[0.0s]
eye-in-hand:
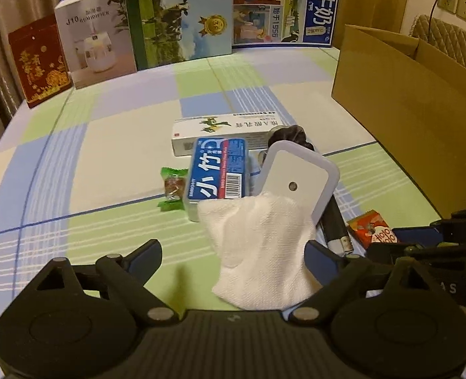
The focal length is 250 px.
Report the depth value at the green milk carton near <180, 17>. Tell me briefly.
37.7 centimetres from the camera.
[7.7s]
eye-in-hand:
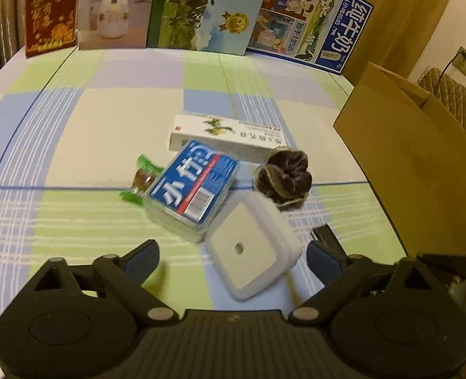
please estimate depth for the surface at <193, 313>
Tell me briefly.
About 6.2 centimetres from the camera.
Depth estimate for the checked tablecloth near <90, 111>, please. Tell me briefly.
It's 25.9 centimetres away.
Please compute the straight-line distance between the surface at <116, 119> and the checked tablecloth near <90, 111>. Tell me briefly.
That's roughly 4.0 centimetres.
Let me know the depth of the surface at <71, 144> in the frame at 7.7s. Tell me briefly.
Estimated at 22.3 centimetres.
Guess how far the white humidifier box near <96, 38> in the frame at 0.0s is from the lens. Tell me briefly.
I'd estimate 33.9 centimetres.
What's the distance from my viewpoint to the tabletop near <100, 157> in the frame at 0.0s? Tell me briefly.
27.5 centimetres, roughly.
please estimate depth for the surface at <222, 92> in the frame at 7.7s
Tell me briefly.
Its depth is about 35.4 centimetres.
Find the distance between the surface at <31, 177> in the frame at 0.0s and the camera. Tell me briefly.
Its depth is about 25.2 centimetres.
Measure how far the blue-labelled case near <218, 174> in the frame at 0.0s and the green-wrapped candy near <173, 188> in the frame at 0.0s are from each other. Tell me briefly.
That's roughly 4.8 centimetres.
